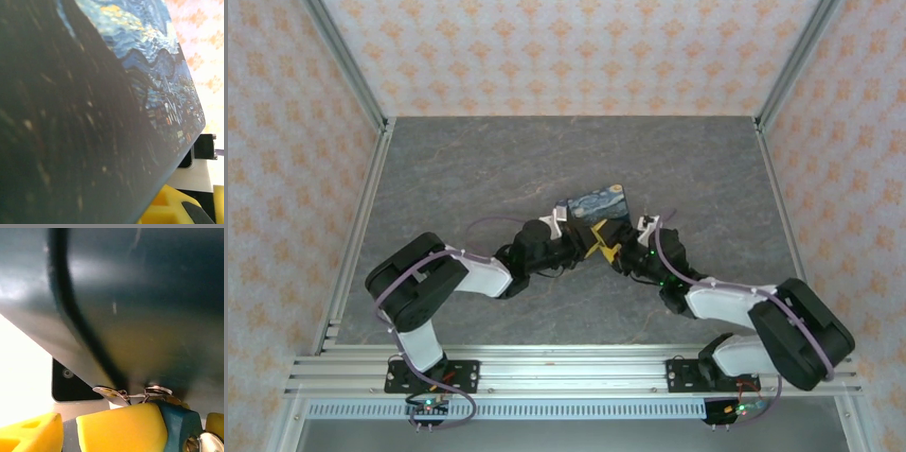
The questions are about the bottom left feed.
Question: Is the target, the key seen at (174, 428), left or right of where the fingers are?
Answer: right

